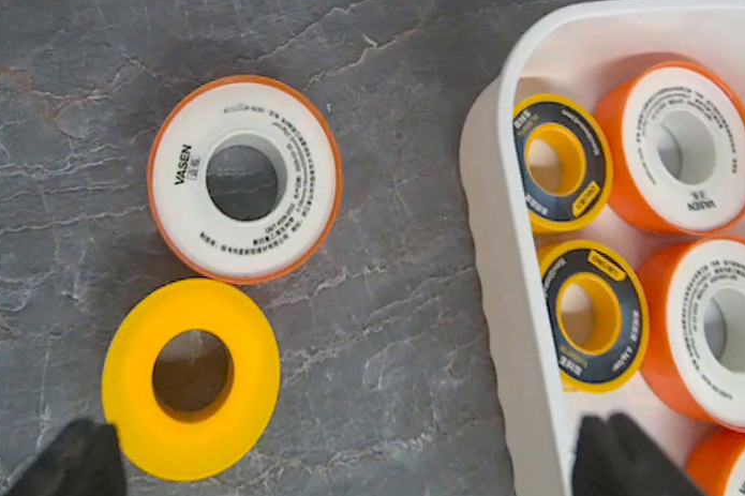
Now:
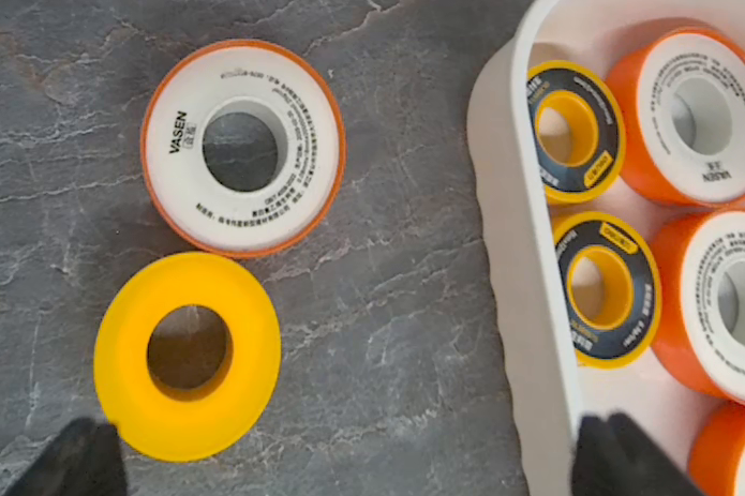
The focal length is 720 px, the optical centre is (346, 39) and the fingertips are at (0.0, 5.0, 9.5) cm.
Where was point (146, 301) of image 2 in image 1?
[151, 326]
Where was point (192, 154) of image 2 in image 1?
[196, 185]
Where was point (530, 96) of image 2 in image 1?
[518, 129]
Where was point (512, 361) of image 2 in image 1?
[504, 386]
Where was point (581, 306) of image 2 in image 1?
[571, 332]
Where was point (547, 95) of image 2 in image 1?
[536, 128]
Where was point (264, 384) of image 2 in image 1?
[264, 407]
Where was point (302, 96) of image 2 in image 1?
[301, 130]
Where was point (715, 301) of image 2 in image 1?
[701, 327]
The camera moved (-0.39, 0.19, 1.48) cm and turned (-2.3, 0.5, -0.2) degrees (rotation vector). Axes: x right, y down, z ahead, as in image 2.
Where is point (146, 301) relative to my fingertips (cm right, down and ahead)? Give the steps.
Match in image 1: (151, 326)
Lens distortion: small
Without the rotation = (151, 326) rotated by (2.3, -0.5, 0.2) degrees = (146, 293)
Disparity in y = 293 - 301 = -8 px, too small to triangulate
Estimated depth ≈ 22.9 cm
Right of the camera ≈ -6.3 cm
Down from the camera ≈ 7.8 cm
From the fingertips = (right, down, depth) - fingertips = (-6.3, 7.8, 22.9) - (0.0, 5.0, 9.5) = (-6.3, 2.8, 13.4) cm
Would the fingertips close on that exact spot? no
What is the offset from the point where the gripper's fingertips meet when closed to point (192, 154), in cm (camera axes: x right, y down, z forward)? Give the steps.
Match in image 1: (196, 185)
Lens distortion: small
Without the rotation = (196, 185) rotated by (2.3, -0.5, 0.2) degrees = (190, 155)
Disparity in x = 190 - 192 = -2 px, too small to triangulate
Estimated depth ≈ 24.6 cm
Right of the camera ≈ -5.2 cm
Down from the camera ≈ 3.7 cm
From the fingertips = (right, down, depth) - fingertips = (-5.2, 3.7, 24.6) - (0.0, 5.0, 9.5) = (-5.2, -1.3, 15.1) cm
Would the fingertips close on that exact spot? no
